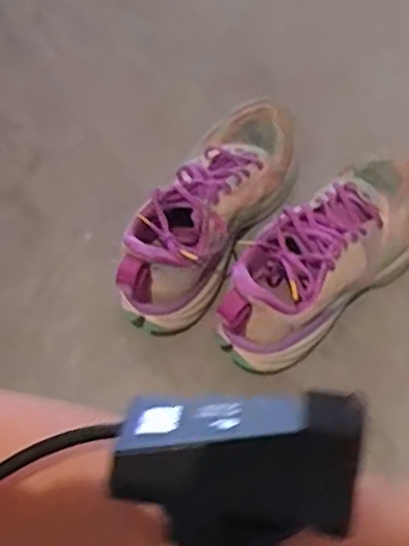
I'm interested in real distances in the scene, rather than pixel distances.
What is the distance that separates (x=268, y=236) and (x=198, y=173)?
91 mm

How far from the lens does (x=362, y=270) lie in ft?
2.046

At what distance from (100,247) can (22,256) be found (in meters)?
0.079

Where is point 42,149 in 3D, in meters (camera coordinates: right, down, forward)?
(-0.185, -0.143, 0.800)

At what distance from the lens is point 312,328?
622mm

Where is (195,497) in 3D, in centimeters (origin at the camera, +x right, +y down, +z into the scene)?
(-0.2, 6.7, 20.9)

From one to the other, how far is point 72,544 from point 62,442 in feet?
0.127

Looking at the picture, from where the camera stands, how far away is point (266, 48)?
0.831m

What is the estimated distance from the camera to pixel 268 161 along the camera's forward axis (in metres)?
0.675

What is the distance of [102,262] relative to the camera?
724 mm

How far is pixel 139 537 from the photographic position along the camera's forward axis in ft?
0.767

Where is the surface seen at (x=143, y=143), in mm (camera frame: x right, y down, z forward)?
(-70, -153, 804)

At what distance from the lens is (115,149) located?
80.3 centimetres

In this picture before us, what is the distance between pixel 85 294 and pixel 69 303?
19 mm

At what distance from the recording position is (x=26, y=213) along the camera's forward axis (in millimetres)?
750

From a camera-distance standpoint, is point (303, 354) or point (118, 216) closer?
point (303, 354)

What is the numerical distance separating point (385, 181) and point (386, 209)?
3.2cm

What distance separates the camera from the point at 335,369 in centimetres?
64.2

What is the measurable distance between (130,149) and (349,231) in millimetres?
307

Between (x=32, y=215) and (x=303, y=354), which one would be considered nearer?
(x=303, y=354)
